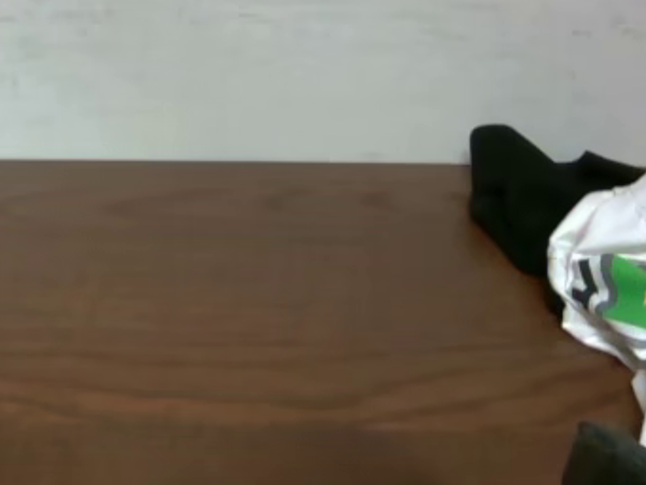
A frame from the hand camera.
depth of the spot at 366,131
roughly 24.1 in
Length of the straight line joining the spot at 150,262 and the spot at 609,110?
roughly 18.0 in
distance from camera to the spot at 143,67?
roughly 22.3 in
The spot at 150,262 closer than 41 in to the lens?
yep
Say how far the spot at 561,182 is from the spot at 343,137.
roughly 8.2 in
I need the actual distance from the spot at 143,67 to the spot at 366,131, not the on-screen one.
roughly 8.8 in
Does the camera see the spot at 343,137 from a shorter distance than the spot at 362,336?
nope
